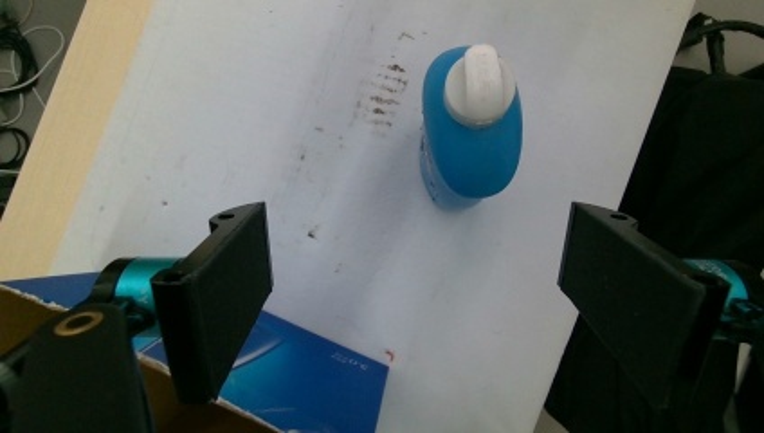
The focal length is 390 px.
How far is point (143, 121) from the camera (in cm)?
39.8
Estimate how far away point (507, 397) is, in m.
0.356
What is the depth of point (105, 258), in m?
0.395
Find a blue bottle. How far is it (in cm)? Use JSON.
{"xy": [471, 96], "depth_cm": 17.8}
